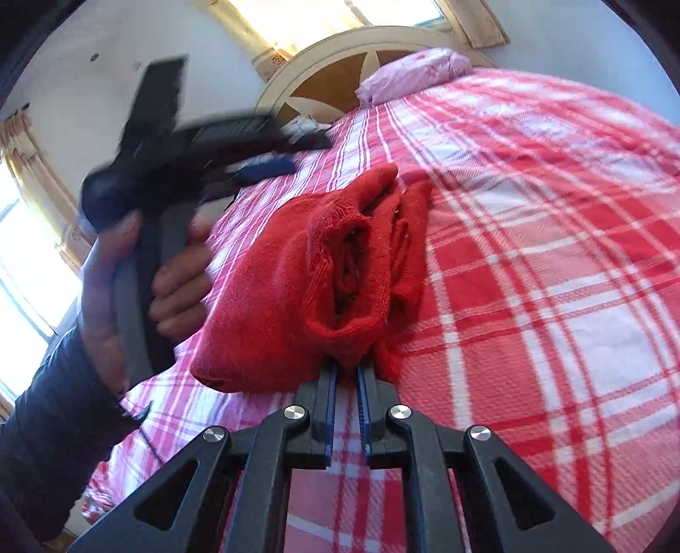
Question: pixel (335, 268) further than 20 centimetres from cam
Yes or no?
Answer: No

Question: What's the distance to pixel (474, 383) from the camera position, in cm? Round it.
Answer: About 10 centimetres

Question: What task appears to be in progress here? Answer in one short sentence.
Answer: Someone is using grippers to handle or fold a red cloth item on a bed.

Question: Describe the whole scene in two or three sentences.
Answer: A bunched-up red fabric item sits on a bed with a plaid cover, right in front of a black gripper's jaws. On the left, a hand in a dark sleeve holds another black gripper device. A rounded headboard, a pillow and bright curtained windows are in the background.

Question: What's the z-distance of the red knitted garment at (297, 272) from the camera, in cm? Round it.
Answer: About 13 centimetres

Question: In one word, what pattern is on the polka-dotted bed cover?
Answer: Plaid

